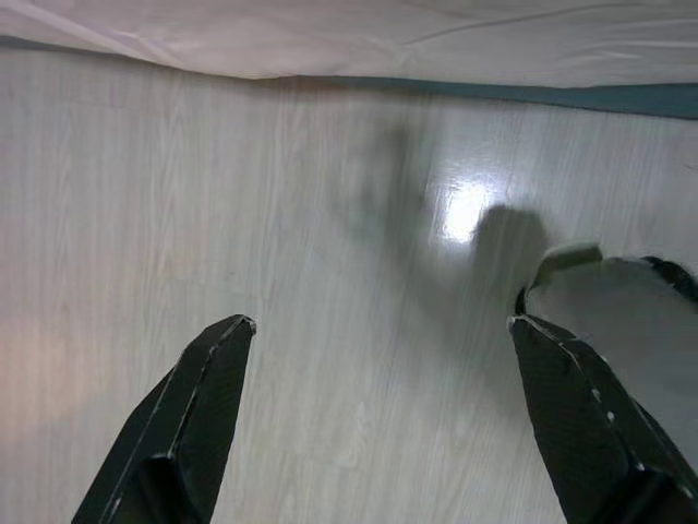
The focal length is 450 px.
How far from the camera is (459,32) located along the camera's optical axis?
0.24m

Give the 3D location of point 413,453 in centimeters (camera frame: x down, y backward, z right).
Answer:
(28.6, -66.0, 9.1)

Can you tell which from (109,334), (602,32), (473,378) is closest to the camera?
(602,32)

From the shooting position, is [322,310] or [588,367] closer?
[588,367]

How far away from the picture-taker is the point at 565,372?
0.286ft

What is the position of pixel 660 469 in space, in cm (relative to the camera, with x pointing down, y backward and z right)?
(3.0, -6.4, 4.4)

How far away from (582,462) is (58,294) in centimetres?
85.0

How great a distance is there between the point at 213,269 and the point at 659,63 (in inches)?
22.41

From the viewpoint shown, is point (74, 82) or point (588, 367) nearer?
point (588, 367)

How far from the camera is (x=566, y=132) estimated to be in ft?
1.70

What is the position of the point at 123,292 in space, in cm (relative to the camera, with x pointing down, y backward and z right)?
(4.9, -70.9, -36.6)

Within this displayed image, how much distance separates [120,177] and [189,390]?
2.275ft

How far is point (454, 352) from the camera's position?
0.59 metres

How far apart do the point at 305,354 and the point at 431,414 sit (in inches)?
7.83

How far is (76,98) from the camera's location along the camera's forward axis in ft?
2.19

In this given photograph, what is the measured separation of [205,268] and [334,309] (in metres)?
0.20

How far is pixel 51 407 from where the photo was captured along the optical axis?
2.553ft

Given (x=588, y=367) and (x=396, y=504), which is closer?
(x=588, y=367)

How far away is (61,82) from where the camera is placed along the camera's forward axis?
26.31 inches

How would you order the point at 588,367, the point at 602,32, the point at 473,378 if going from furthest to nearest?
1. the point at 473,378
2. the point at 602,32
3. the point at 588,367

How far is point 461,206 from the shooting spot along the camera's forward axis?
1.836 ft

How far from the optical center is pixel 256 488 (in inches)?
28.19

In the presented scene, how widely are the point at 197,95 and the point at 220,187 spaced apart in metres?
0.13
